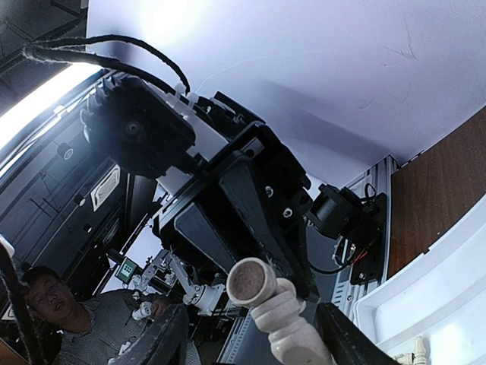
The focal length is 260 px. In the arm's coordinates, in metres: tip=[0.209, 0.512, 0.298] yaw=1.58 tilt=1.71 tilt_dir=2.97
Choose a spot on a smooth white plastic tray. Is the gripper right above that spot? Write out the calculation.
Smooth white plastic tray: pixel (434, 299)
Where the gripper would land: below the picture
Gap right in the picture ≈ 0.039 m
Gap up in the picture ≈ 0.138 m
Picture right, in the arm's axes = (cos(yaw), sin(yaw)) = (cos(1.58), sin(1.58)) = (-0.009, 1.000)
Picture up, in the arm's axes = (-sin(yaw), cos(yaw)) = (-1.000, -0.009)
Move = gap right × picture right + gap up × picture up = 0.039 × (-0.009, 1.000) + 0.138 × (-1.000, -0.009) = (-0.138, 0.038) m
Goal = tip + move = (0.209, 0.512) + (-0.138, 0.038) = (0.071, 0.550) m
Length of the move = √((-0.138)² + 0.038²) = 0.143 m
Lined up (within 0.02 m)? 0.143 ≥ 0.02, so no
